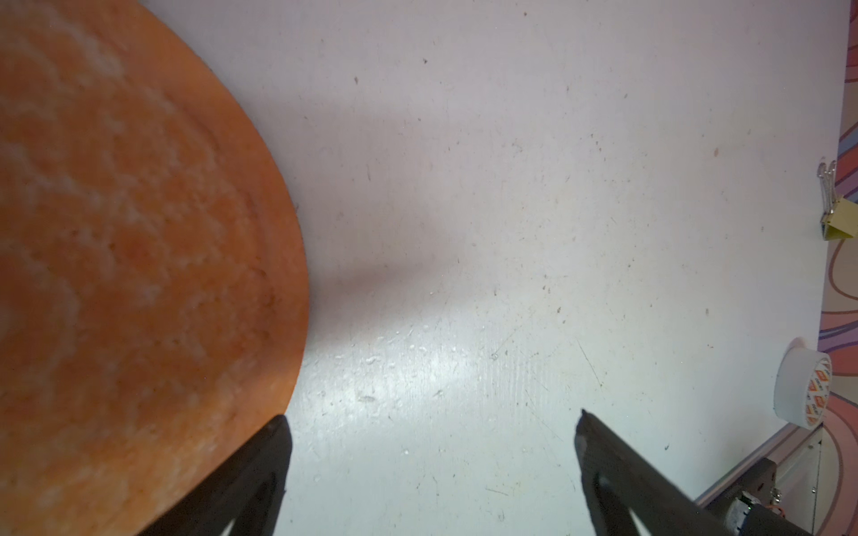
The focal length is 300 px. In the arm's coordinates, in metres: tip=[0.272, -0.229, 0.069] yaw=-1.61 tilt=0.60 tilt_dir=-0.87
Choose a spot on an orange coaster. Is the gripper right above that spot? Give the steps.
Orange coaster: pixel (153, 263)
Spot straight below the gripper: (377, 368)
Gap right in the image: about -0.078 m
Gap up in the image: about 0.050 m
Image right, in the arm's axes = (cos(yaw), sin(yaw)) = (cos(-1.61), sin(-1.61)) = (-0.039, -0.999)
Image up, in the arm's axes = (-sin(yaw), cos(yaw)) = (0.999, -0.039)
Move = gap right * image right + gap up * image up = -0.078 * (-0.039, -0.999) + 0.050 * (0.999, -0.039) = (0.053, 0.076) m
Target = tip + move = (0.272, -0.229) + (0.053, 0.076) = (0.325, -0.153) m
Distance to move = sqrt(0.053^2 + 0.076^2) = 0.093 m
Lined up (within 0.02 m)? 0.093 >= 0.02, so no
